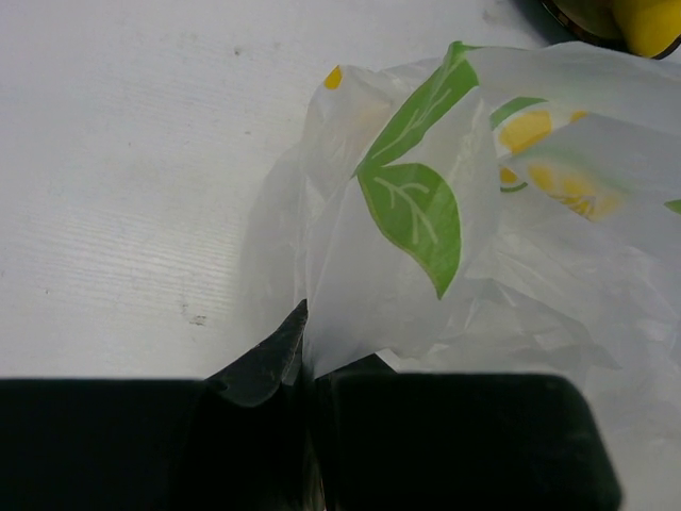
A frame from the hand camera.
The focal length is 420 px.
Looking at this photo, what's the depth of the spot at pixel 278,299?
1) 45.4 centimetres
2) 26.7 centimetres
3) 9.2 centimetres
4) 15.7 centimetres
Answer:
2)
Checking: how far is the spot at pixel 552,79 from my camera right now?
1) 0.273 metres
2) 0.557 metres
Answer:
1)
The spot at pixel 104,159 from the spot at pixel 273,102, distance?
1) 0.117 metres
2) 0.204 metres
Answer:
1)
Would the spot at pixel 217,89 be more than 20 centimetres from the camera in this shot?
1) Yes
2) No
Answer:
1)
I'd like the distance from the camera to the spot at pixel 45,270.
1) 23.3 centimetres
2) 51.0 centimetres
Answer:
1)
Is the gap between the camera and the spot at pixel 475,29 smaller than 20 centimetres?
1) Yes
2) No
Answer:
2)
